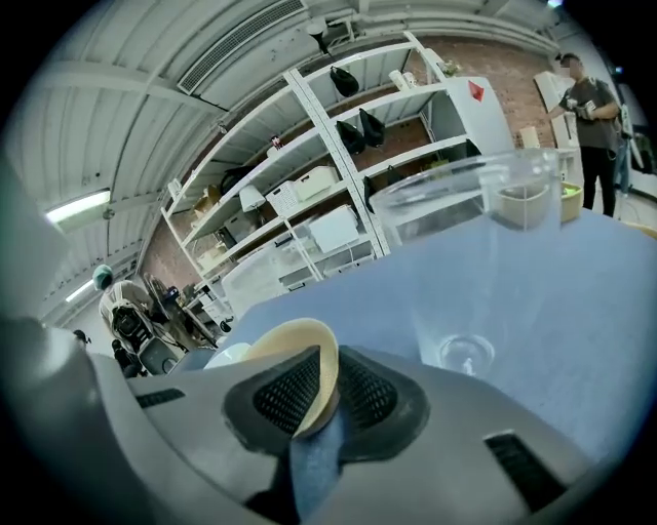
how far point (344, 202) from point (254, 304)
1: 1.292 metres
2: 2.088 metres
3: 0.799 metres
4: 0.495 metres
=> 1: 1.292 metres
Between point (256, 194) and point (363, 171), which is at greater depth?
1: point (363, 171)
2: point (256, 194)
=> 2: point (256, 194)
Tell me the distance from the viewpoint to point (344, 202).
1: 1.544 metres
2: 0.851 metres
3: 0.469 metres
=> 1: 1.544 metres
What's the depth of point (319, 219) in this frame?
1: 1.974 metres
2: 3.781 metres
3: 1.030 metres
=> 3: 1.030 metres
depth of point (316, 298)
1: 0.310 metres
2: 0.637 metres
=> 1: 0.310 metres
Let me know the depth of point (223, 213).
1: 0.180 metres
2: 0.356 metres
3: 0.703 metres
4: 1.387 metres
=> 4: 1.387 metres
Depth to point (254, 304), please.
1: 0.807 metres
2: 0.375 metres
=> 1: 0.807 metres
